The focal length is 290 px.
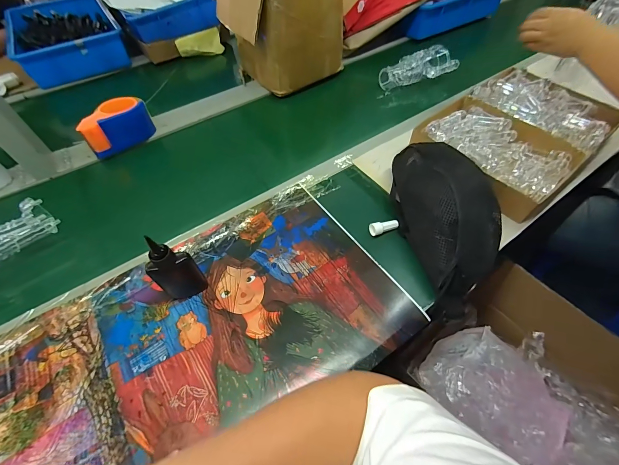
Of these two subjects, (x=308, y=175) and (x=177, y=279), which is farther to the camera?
(x=308, y=175)

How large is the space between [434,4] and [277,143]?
2.019 ft

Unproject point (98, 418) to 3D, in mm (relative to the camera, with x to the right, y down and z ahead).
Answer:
(-254, 224, 354)

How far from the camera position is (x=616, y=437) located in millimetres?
597

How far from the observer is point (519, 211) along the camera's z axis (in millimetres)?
498

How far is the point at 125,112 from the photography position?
0.622 m

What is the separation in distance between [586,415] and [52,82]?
60.13 inches

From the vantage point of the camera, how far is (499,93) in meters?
0.658

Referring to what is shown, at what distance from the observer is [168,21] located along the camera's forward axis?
2.700 ft

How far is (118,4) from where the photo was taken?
783mm

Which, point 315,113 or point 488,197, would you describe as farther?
point 315,113

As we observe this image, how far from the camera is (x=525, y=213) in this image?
19.45 inches

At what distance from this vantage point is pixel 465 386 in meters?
0.675

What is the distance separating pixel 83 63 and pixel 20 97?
0.620 ft

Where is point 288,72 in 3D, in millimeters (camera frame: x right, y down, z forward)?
(-51, -391, 722)

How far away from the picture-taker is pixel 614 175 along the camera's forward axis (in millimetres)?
800

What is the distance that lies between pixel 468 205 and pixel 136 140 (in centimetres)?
68.3

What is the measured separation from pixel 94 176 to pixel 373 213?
23.03 inches

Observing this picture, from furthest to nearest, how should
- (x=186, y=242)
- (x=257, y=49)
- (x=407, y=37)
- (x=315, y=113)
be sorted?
(x=407, y=37) > (x=315, y=113) > (x=257, y=49) > (x=186, y=242)

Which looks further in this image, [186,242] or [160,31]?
[160,31]

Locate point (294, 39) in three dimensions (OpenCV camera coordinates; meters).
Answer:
(-0.035, -0.442, 0.675)

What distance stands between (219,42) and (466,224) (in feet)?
2.981

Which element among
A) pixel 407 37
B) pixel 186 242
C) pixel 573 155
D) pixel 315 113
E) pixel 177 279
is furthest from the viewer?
pixel 407 37
